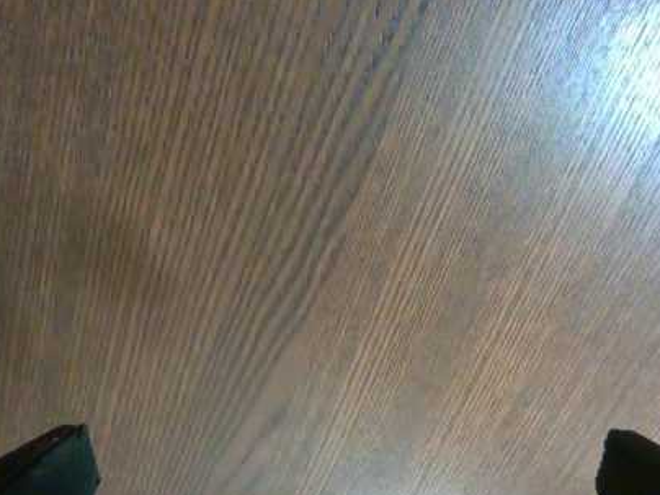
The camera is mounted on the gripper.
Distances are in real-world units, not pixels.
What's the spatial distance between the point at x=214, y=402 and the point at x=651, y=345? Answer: About 19.0 centimeters apart.
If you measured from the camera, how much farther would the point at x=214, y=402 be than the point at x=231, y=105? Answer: Around 4.1 centimeters deeper.
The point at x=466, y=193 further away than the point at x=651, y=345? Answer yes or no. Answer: No
